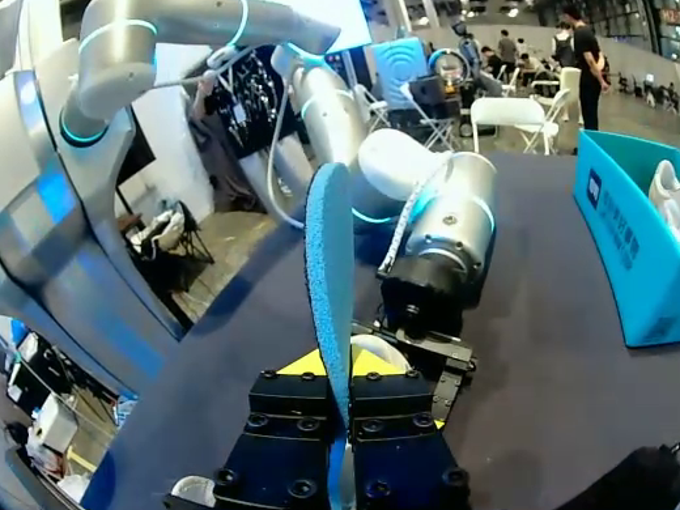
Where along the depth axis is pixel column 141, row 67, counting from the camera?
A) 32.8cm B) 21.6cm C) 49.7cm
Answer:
B)
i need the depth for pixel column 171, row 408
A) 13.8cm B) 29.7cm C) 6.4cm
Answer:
B)
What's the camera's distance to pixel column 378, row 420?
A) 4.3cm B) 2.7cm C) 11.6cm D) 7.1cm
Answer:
D)
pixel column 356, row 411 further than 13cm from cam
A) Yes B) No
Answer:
B)
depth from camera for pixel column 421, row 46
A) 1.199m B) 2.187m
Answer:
B)
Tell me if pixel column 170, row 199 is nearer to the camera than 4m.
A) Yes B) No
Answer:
A)
